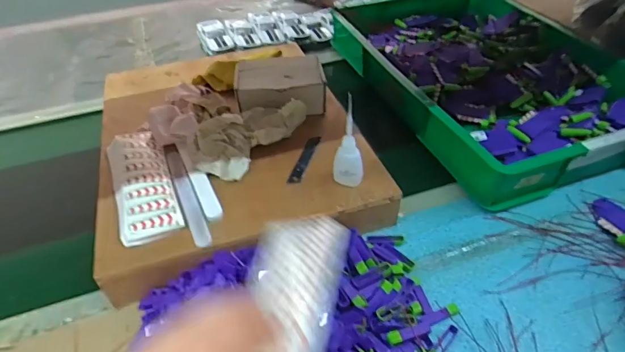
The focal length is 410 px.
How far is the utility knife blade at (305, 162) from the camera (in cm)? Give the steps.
Edges: (316, 136), (292, 183)
True size: about 6.9 cm
Size in the image = sqrt((316 - 292)^2 + (183 - 136)^2) = 53 px
Depth = focal length * true size / size in the image = 410 * 6.9 / 53 = 53.4 cm
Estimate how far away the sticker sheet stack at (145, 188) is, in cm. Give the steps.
Edges: (122, 134), (155, 240)
True size: about 13.6 cm
Size in the image = sqrt((155 - 122)^2 + (240 - 134)^2) = 111 px
Depth = focal length * true size / size in the image = 410 * 13.6 / 111 = 50.2 cm
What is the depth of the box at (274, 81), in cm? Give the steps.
Edges: (234, 81), (325, 85)
True size: about 13.6 cm
Size in the image = sqrt((325 - 234)^2 + (85 - 81)^2) = 91 px
Depth = focal length * true size / size in the image = 410 * 13.6 / 91 = 61.3 cm
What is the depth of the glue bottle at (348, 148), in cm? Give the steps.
Edges: (348, 93), (348, 186)
True size: about 10.6 cm
Size in the image = 186 - 93 = 93 px
Depth = focal length * true size / size in the image = 410 * 10.6 / 93 = 46.7 cm
